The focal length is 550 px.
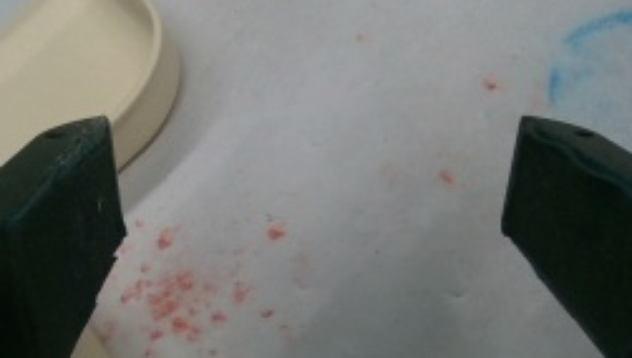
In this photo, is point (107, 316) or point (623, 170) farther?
point (107, 316)

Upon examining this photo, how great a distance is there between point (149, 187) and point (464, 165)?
8.9 centimetres

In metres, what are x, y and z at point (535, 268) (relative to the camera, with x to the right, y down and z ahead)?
(0.038, 0.016, 0.098)

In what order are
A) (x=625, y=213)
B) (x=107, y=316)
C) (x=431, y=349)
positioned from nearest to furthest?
(x=625, y=213), (x=431, y=349), (x=107, y=316)

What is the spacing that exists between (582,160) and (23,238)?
0.08 metres

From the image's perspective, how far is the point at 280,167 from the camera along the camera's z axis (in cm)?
15.3

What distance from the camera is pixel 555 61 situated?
0.482 ft

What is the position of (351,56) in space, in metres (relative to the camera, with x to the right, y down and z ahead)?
(0.010, -0.036, 0.164)

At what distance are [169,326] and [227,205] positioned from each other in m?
0.04

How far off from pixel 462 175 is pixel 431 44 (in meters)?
0.04

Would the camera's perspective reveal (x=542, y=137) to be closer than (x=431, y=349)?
Yes

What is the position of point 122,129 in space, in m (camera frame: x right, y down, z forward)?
(-0.056, -0.014, 0.155)

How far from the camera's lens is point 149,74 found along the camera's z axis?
0.15 metres

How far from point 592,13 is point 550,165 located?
0.262 ft

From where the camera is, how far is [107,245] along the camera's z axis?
0.326 ft

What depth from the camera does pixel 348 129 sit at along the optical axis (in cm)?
15.3

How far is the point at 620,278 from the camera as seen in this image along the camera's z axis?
80 mm

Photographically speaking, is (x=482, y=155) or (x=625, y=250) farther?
(x=482, y=155)

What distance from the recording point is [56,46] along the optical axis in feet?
0.65

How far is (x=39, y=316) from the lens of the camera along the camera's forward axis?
2.92 inches

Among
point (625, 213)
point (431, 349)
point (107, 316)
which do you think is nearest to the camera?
point (625, 213)

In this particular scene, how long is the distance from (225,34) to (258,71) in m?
0.02

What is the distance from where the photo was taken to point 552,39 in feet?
0.49
